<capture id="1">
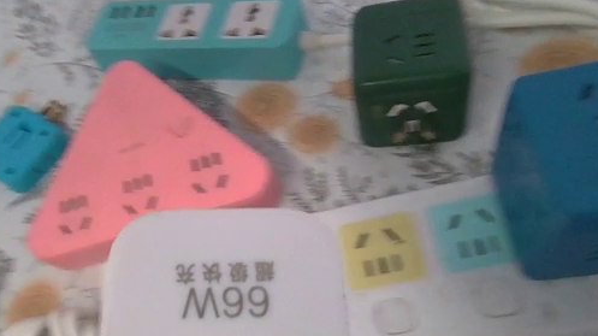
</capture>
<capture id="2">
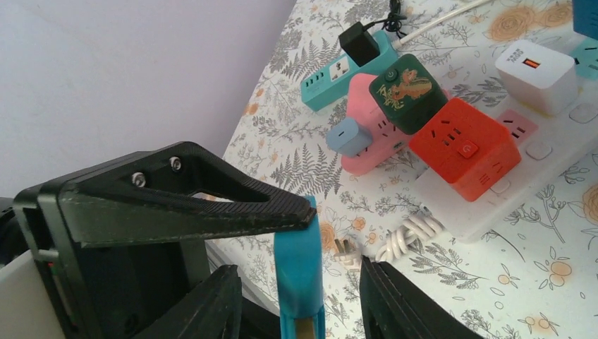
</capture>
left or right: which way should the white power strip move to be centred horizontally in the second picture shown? left
